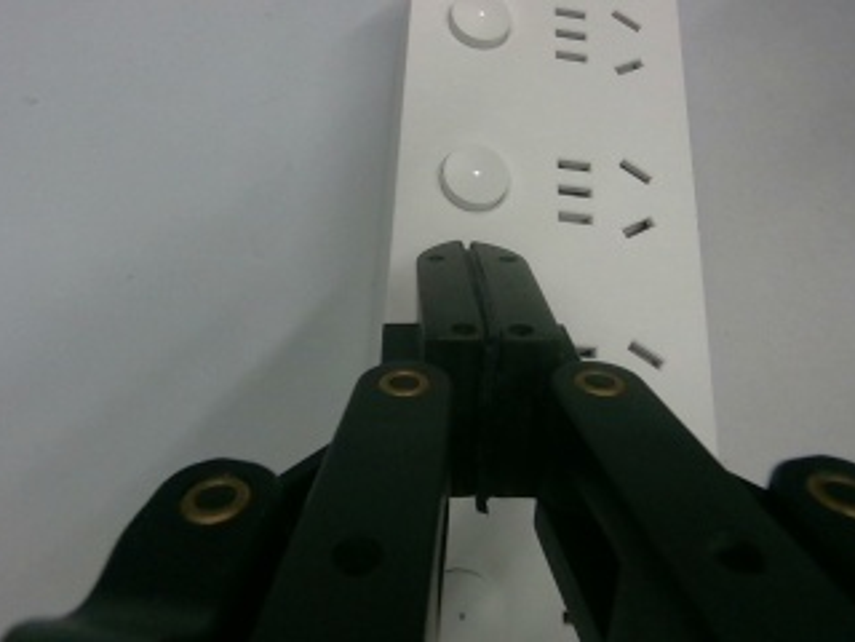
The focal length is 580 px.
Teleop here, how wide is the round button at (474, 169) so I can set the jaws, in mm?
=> 15
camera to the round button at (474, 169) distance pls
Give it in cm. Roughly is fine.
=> 12
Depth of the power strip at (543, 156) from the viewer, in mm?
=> 130
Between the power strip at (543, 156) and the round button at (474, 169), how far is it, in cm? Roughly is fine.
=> 2
